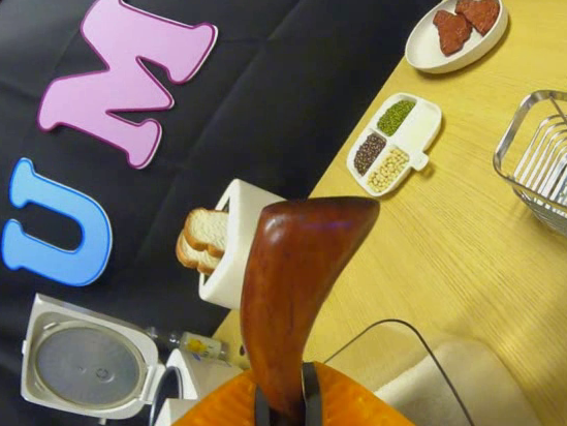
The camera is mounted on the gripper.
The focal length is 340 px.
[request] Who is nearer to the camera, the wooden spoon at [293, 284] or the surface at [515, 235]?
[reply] Checking the wooden spoon at [293, 284] against the surface at [515, 235], the one with less depth is the wooden spoon at [293, 284].
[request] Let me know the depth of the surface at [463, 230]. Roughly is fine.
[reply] The surface at [463, 230] sits 0.30 m from the camera.
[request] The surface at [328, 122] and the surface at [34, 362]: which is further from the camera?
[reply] Of the surface at [328, 122] and the surface at [34, 362], the one farther from the camera is the surface at [328, 122].
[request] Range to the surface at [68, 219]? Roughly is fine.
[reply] The estimated depth of the surface at [68, 219] from the camera is 0.67 m.
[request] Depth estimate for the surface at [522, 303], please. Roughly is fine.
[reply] Measured from the camera, the surface at [522, 303] is 0.20 m away.
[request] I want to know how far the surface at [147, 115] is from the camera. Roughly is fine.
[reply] In camera coordinates, the surface at [147, 115] has a depth of 0.62 m.
